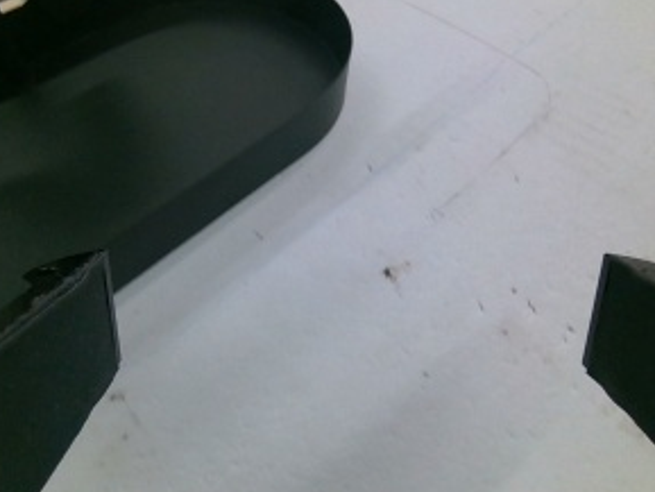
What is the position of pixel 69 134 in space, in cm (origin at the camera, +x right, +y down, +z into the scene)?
(-12.7, -5.4, 23.4)

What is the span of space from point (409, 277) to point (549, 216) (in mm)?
77

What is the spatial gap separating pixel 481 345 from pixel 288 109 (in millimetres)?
149

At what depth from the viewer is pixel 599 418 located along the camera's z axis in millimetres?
181

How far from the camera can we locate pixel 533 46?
0.991 feet

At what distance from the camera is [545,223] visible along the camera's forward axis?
0.228m

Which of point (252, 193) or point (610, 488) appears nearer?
point (610, 488)

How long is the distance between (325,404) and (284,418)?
15mm

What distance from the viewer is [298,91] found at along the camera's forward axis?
10.35 inches

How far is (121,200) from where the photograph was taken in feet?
0.703

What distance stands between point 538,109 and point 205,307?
0.205 meters

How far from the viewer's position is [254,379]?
0.583ft

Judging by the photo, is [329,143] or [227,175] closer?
[227,175]

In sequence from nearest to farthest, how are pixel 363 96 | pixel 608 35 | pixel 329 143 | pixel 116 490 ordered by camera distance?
pixel 116 490 < pixel 329 143 < pixel 363 96 < pixel 608 35

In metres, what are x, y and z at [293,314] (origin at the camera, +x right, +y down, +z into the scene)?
(-0.014, 0.027, 0.194)

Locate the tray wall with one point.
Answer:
(320,80)

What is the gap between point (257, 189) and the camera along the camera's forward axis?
0.225m

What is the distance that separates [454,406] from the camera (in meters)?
0.179
